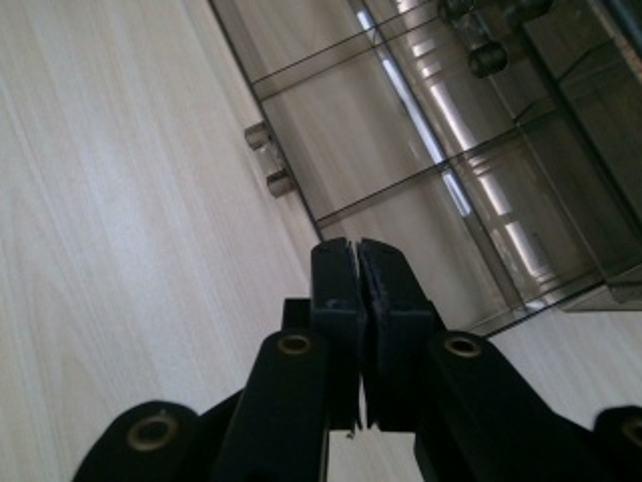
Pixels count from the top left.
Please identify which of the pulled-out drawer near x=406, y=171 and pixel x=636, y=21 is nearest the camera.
pixel x=636, y=21

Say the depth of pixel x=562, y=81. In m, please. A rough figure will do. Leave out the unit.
0.15

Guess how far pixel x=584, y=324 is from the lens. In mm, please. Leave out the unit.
205

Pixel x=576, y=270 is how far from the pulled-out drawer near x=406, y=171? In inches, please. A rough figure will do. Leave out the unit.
4

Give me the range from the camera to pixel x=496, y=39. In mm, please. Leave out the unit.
167

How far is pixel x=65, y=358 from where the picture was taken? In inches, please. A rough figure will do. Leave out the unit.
8

